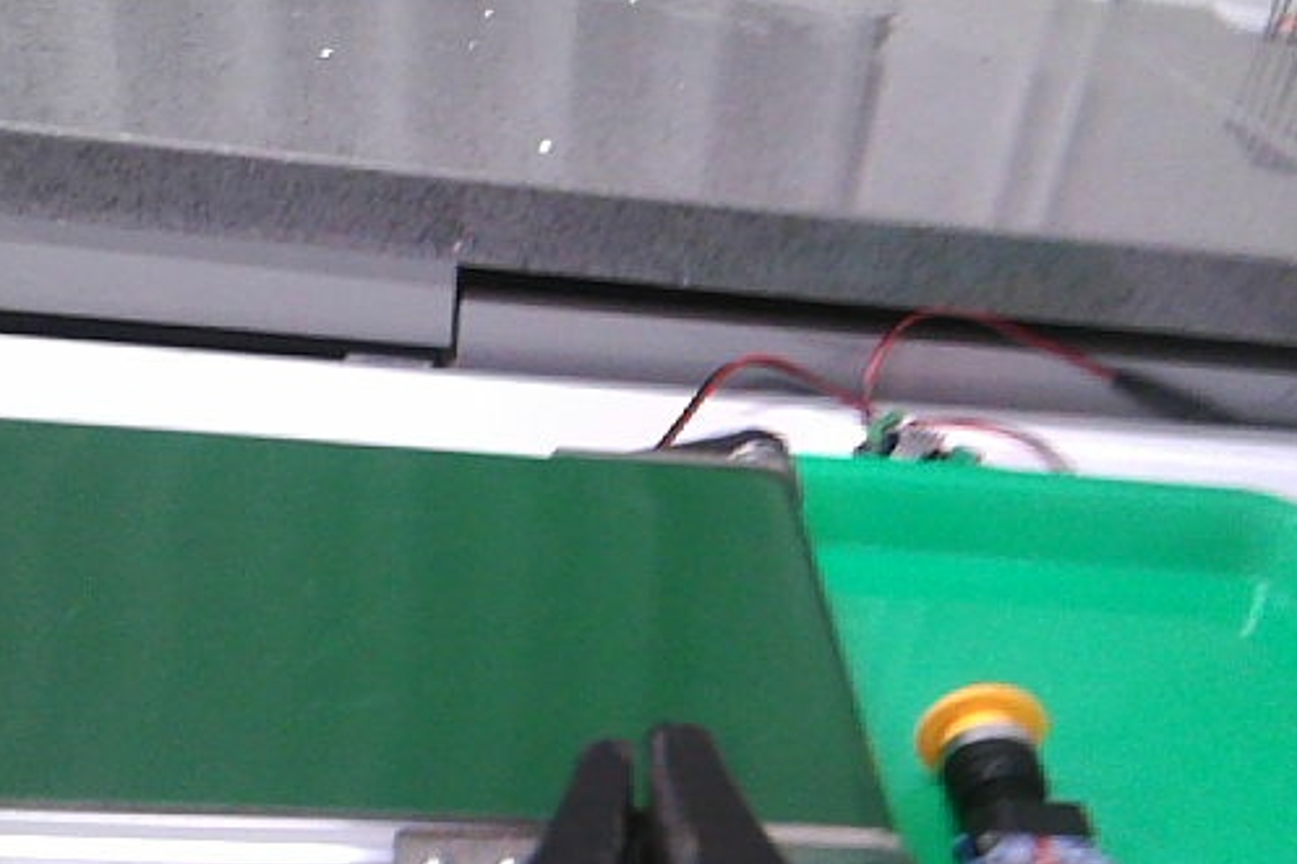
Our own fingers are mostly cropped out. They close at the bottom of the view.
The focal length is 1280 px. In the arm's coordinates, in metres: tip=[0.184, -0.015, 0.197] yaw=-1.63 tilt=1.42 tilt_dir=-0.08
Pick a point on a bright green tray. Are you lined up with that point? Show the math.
Bright green tray: pixel (1264, 721)
Spot straight below the gripper: below the picture
Error right in the picture ≈ 0.219 m
Error up in the picture ≈ 0.253 m
Picture right, in the arm's axes = (cos(yaw), sin(yaw)) = (cos(-1.63), sin(-1.63)) = (-0.059, -0.998)
Picture up, in the arm's axes = (-sin(yaw), cos(yaw)) = (0.998, -0.059)
Move = error right × picture right + error up × picture up = 0.219 × (-0.059, -0.998) + 0.253 × (0.998, -0.059) = (0.240, -0.233) m
Goal = tip + move = (0.184, -0.015) + (0.240, -0.233) = (0.424, -0.248) m
Length of the move = √(0.240² + (-0.233)²) = 0.334 m
Lined up (within 0.02 m)? 0.334 ≥ 0.02, so no
